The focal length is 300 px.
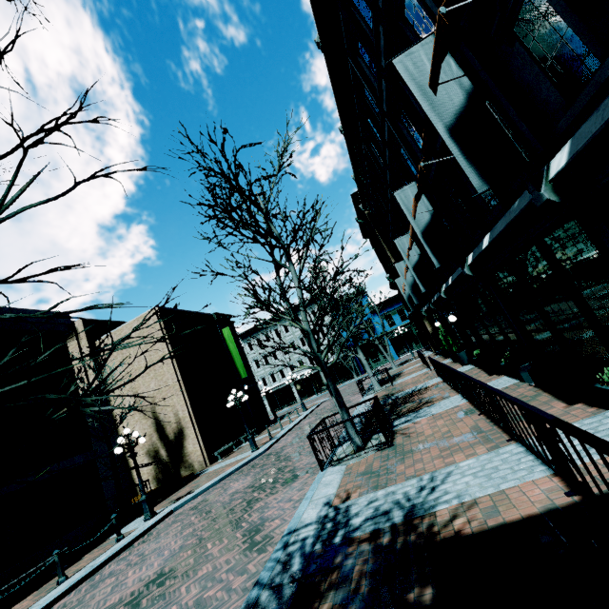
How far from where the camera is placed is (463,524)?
3.86m

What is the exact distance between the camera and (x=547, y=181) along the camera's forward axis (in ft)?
14.0

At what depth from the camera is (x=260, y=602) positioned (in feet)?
13.4

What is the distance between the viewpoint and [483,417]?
711cm

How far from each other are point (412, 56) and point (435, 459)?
24.3 feet

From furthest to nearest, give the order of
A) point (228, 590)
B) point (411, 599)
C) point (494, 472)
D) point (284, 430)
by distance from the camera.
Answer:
1. point (284, 430)
2. point (228, 590)
3. point (494, 472)
4. point (411, 599)

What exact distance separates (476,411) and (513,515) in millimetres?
4473

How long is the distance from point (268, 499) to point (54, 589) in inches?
262

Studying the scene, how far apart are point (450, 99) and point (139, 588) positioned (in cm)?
1132

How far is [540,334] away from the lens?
7.82m

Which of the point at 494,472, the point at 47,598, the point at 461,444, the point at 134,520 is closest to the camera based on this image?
the point at 494,472

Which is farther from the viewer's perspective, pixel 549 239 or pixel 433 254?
pixel 433 254

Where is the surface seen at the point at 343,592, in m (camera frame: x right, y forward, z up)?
(0.46, 3.66, -3.46)

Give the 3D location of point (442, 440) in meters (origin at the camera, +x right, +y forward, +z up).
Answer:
(3.11, 6.89, -3.07)

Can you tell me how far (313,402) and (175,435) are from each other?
58.7ft

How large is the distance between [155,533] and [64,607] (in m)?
3.03

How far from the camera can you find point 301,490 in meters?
8.12

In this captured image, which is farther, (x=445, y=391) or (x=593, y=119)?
(x=445, y=391)

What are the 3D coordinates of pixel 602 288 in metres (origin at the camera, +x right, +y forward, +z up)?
(4.80, 4.89, 0.25)

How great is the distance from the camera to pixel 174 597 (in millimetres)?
5574

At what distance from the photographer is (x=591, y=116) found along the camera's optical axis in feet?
11.1

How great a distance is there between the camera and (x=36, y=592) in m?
9.34

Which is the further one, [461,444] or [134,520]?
[134,520]
